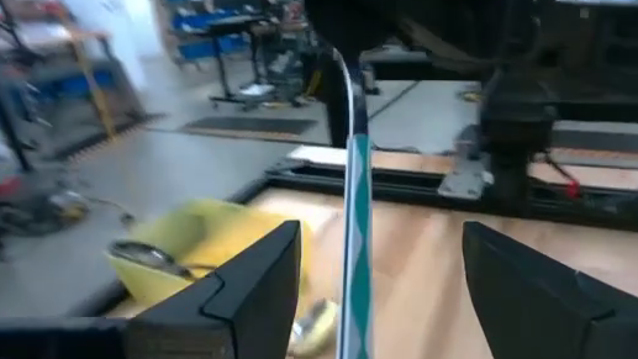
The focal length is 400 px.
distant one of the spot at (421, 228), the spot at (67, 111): The spot at (67, 111)
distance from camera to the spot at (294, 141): 3.5 m
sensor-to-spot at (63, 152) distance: 3.7 m
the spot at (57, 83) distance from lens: 3.8 m
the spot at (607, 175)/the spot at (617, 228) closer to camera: The spot at (617, 228)
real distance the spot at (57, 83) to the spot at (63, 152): 0.7 m
